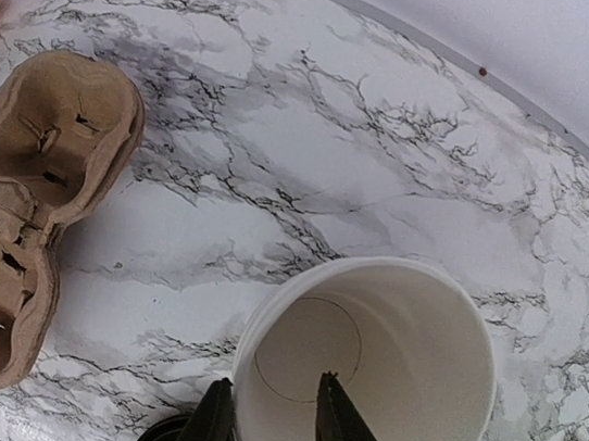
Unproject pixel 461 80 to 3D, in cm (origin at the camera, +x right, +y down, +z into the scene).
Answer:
(15.9, -12.9, 31.4)

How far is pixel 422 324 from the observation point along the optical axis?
0.143 meters

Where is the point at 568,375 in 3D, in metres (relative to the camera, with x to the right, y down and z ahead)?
(0.272, 0.153, 0.281)

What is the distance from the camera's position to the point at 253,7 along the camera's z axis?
287 mm

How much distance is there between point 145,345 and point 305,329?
0.107m

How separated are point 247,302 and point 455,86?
26.3 centimetres

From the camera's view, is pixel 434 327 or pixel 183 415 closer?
pixel 434 327

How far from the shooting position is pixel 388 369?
0.165 m

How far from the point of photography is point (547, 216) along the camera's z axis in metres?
0.306

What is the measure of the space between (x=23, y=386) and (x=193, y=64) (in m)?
0.272

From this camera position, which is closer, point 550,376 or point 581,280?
point 550,376

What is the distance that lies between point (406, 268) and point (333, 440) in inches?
2.75

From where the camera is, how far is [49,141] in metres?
0.217

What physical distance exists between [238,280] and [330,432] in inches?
6.76

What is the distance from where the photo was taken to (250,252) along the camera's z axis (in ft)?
0.810

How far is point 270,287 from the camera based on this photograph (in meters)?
0.244

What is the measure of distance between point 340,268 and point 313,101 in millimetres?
185

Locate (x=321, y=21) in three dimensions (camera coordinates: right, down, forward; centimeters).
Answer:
(2.5, -17.4, 29.6)

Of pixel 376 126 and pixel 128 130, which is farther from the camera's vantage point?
pixel 376 126

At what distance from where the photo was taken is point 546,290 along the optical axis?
29.0 cm

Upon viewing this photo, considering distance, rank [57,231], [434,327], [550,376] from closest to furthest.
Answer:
[434,327]
[57,231]
[550,376]

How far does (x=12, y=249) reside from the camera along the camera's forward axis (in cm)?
17.8

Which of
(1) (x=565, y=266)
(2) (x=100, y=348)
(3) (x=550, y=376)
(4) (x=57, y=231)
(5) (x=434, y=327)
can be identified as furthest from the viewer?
(1) (x=565, y=266)
